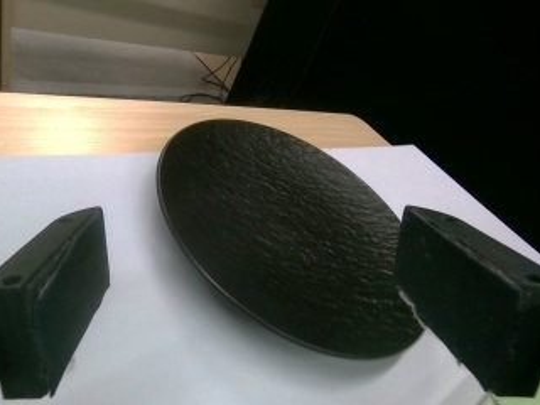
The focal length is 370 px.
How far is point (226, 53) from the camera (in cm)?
177.6
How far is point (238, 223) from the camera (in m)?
0.245
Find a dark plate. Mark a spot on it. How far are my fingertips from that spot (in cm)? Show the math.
Where the fingertips would meet: at (247, 226), depth: about 11.4 cm
Dark plate: at (284, 226), depth: about 26.4 cm
Ahead = object depth - fingertip depth = 26.4 - 11.4 = 15.0 cm
Right of the fingertips: about 3.9 cm
Down from the fingertips: about 1.0 cm
Total distance = sqrt(ahead^2 + right^2 + down^2) = sqrt(15.0^2 + 3.9^2 + 1.0^2) = 15.5 cm
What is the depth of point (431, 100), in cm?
107.5
